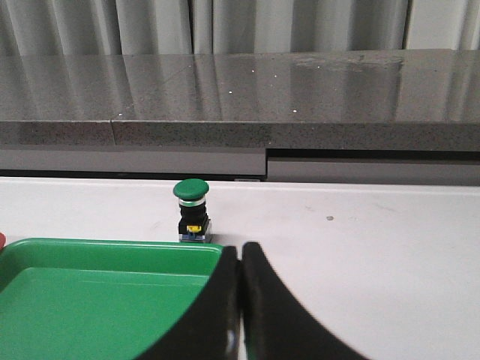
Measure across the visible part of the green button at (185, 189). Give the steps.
Real size ≈ 3.7 cm
Edges: (173, 189), (208, 189)
Size in pixels = 208 - 173 = 35 px
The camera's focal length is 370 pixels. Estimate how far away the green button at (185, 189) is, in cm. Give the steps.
Depth = focal length * real size / size in pixels = 370 * 3.7 / 35 = 39.1 cm
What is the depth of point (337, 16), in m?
1.030
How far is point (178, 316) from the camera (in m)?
0.332
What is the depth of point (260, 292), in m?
0.083
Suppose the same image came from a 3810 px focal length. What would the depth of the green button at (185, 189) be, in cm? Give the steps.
Depth = focal length * real size / size in pixels = 3810 * 3.7 / 35 = 402.8 cm
